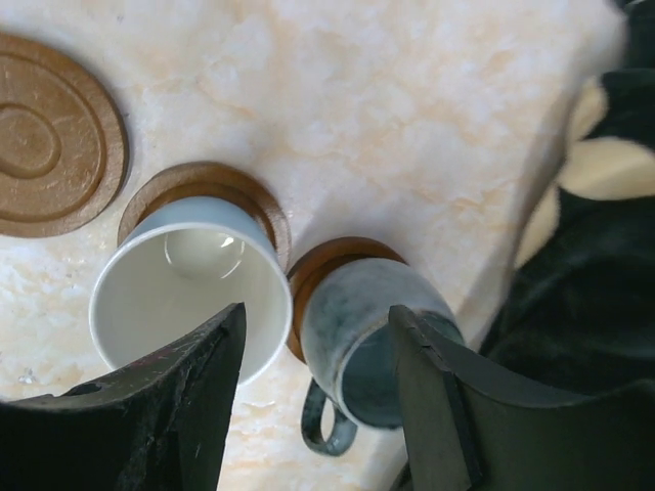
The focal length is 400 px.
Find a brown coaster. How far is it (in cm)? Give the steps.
Location: (62, 132)
Endpoints: (63, 55), (63, 232)
Size in pixels = 232 - 55 = 177 px
True size: about 9.9 cm
Depth = focal length * true size / size in pixels = 400 * 9.9 / 177 = 22.4 cm
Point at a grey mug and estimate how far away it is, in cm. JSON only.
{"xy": [346, 337], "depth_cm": 21.3}
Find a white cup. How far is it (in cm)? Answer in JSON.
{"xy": [199, 256], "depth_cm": 26.7}
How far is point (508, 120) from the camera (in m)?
0.293
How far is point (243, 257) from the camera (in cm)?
27.2
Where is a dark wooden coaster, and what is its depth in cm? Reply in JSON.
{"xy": [215, 179], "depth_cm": 25.0}
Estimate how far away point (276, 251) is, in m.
0.274
